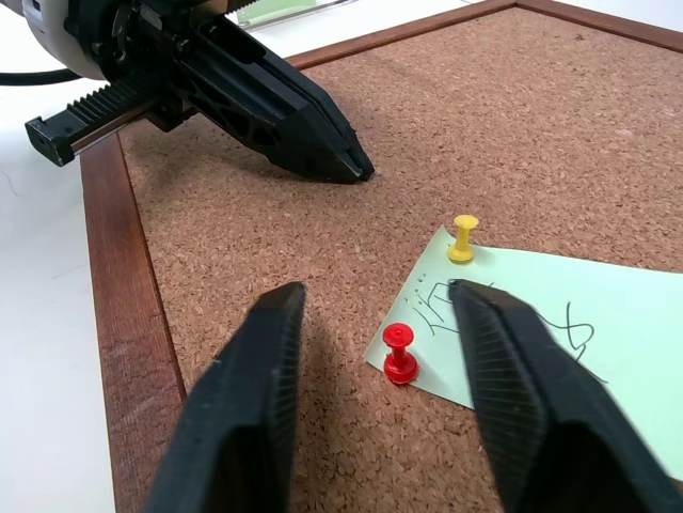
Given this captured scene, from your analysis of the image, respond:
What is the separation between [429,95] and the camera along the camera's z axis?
197 mm

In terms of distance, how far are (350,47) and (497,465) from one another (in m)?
0.24

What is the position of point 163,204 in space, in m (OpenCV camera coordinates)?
(-0.065, -0.020, 0.157)

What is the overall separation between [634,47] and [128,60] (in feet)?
0.78

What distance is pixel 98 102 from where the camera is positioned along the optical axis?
0.461 ft

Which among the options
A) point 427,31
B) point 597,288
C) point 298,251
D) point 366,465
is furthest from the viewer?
point 427,31

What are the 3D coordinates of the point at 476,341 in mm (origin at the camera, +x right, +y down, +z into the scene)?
(27, 16, 81)

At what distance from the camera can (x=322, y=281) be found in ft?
0.40

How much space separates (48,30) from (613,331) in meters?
0.20

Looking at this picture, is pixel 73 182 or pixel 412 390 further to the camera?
pixel 73 182

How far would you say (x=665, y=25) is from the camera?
0.788 feet

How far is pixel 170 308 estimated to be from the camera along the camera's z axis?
0.12 meters

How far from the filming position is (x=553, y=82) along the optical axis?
0.19 meters

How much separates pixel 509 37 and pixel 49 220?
24.9cm

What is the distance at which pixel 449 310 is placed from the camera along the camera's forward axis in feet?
0.36

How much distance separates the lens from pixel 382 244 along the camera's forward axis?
131 millimetres

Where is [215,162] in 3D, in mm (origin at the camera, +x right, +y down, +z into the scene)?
(-50, -39, 175)

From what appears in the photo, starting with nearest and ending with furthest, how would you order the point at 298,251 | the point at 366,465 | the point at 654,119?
the point at 366,465
the point at 298,251
the point at 654,119

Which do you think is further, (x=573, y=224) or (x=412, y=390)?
(x=573, y=224)

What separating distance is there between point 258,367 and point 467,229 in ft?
0.24

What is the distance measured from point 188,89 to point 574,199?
0.14m

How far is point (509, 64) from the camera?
0.21 meters

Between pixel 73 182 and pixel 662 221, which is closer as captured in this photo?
pixel 662 221
